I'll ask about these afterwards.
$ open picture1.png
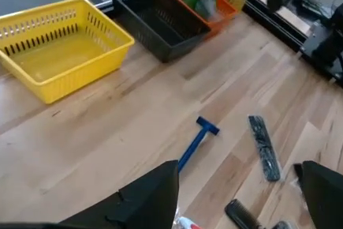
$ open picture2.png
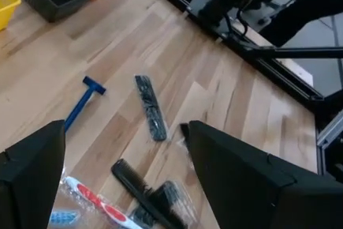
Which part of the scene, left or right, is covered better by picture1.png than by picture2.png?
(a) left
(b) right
(a) left

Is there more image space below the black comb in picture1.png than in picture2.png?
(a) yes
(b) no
(b) no

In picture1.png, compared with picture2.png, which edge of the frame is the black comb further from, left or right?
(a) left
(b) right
(a) left

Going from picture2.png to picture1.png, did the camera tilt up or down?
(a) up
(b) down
(a) up

